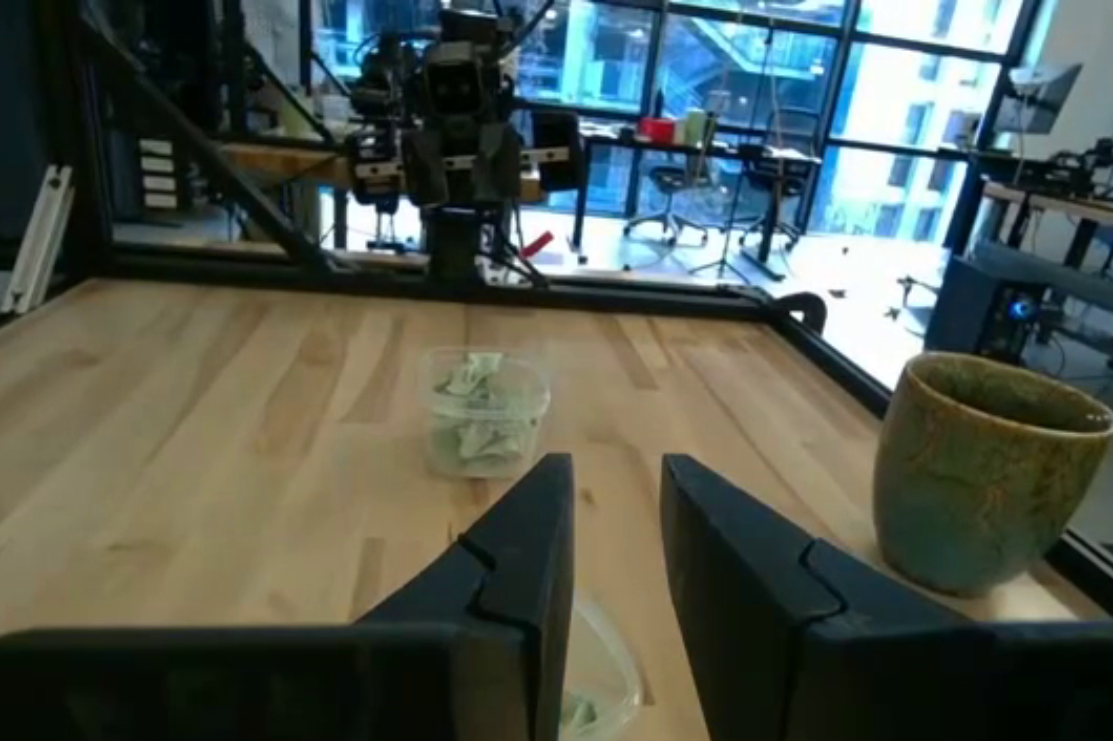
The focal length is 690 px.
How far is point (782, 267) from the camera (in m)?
4.089
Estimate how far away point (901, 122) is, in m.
4.322
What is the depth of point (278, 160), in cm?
154.7
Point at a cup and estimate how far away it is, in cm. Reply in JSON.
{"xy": [994, 437], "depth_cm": 31.6}
